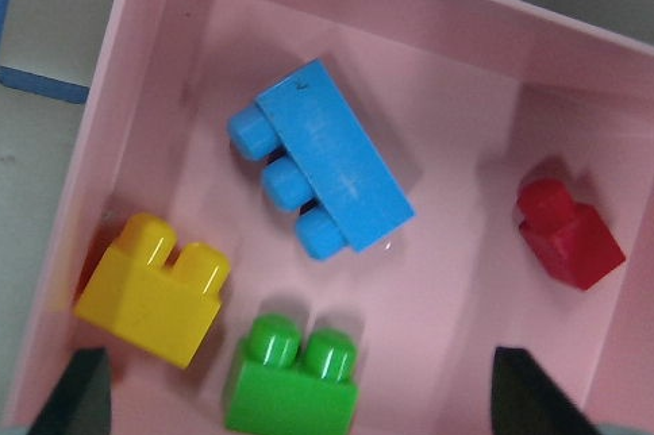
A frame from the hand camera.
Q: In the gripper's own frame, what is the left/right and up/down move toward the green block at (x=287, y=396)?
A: To center the green block at (x=287, y=396) on the tool axis, the gripper moves 0.2 centimeters to the right and 9.3 centimeters down.
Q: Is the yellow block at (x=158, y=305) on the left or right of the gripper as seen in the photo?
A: The yellow block at (x=158, y=305)? left.
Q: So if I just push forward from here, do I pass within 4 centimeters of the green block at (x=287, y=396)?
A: No.
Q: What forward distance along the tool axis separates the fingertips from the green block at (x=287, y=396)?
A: 14.7 centimeters more.
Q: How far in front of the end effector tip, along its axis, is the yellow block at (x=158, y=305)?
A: 14.3 centimeters.
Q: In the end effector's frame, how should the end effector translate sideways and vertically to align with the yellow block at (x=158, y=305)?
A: Move 6.1 centimeters to the left and 4.4 centimeters down.
